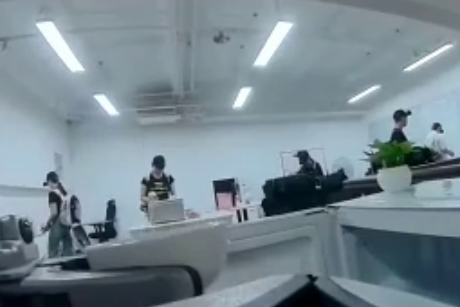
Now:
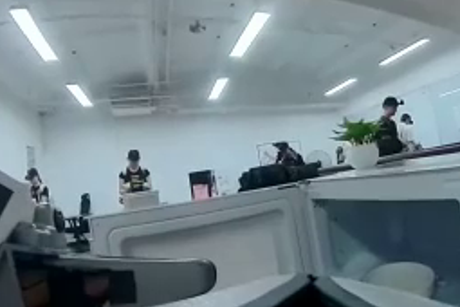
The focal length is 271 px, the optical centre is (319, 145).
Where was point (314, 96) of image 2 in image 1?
[338, 104]
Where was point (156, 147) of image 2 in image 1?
[180, 153]
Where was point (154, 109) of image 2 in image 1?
[179, 117]
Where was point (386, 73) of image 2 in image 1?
[410, 79]
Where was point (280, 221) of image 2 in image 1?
[308, 247]
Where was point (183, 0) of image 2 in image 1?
[206, 11]
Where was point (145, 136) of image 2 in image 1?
[170, 143]
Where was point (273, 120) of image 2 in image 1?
[296, 127]
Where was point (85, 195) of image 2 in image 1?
[111, 201]
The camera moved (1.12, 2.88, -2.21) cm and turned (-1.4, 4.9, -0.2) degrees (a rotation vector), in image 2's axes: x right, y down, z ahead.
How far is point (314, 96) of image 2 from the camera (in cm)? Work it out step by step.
In image 1: (338, 104)
Lens distortion: small
Corrected for the turn = (338, 104) rotated by (1.4, -4.9, 0.2) degrees = (315, 97)
Shift in x = 315 − 314 = 1 px, too small to triangulate
Depth ≈ 557.1 cm
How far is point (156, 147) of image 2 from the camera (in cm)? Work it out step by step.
In image 1: (180, 153)
Lens distortion: too large to triangulate
Depth ≈ 477.5 cm
